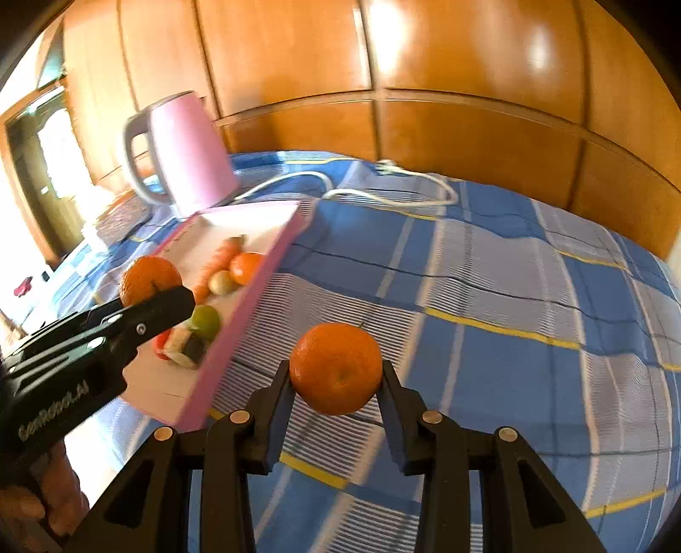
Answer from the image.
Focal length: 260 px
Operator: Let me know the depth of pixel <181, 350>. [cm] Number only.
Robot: 17.7
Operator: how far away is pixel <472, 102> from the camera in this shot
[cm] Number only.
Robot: 29.5
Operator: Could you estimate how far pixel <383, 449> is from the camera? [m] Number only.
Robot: 0.142
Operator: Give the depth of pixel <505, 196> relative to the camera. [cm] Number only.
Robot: 33.2
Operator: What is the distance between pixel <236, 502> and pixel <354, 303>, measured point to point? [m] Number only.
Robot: 0.201
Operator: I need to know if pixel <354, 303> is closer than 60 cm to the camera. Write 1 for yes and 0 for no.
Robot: 1
